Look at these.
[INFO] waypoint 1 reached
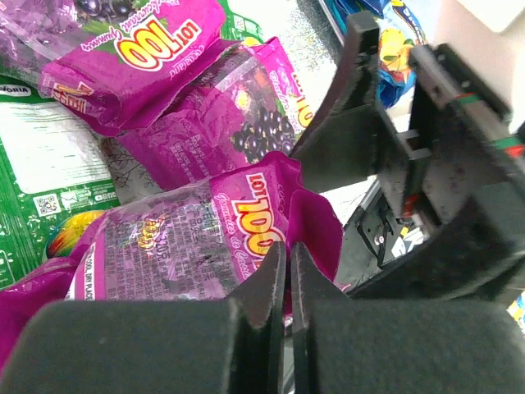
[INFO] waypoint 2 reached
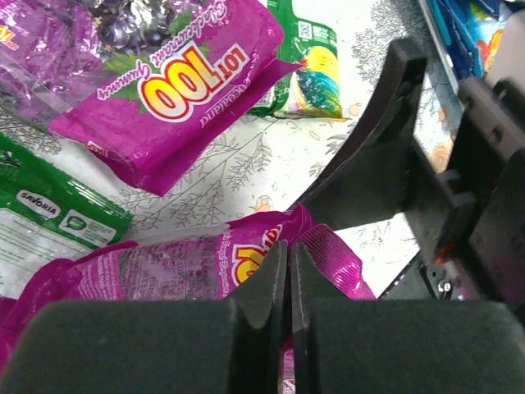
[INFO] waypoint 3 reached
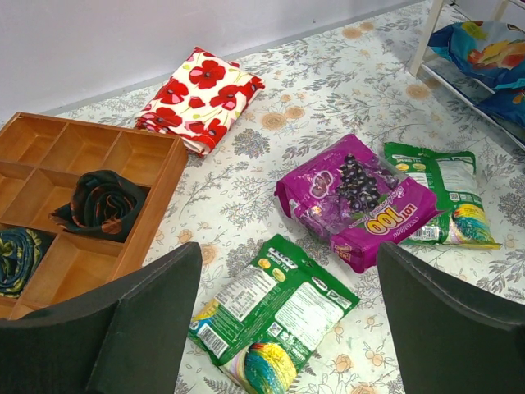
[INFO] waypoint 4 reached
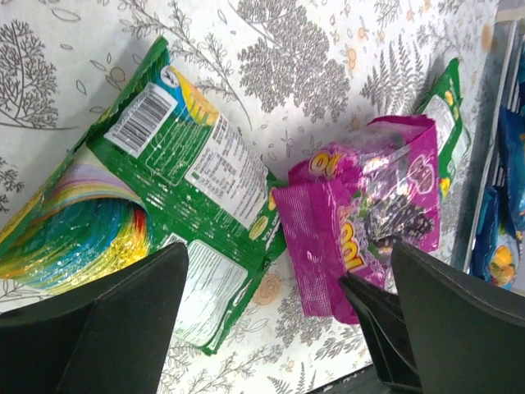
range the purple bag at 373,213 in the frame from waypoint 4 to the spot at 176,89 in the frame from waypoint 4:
0.173 meters
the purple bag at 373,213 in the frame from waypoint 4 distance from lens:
0.274 meters
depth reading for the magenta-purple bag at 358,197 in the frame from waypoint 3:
0.427 meters
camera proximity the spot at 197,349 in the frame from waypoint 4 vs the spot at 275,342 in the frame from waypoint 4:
The spot at 197,349 in the frame from waypoint 4
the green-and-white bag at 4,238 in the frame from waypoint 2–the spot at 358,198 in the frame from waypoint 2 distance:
0.187 meters
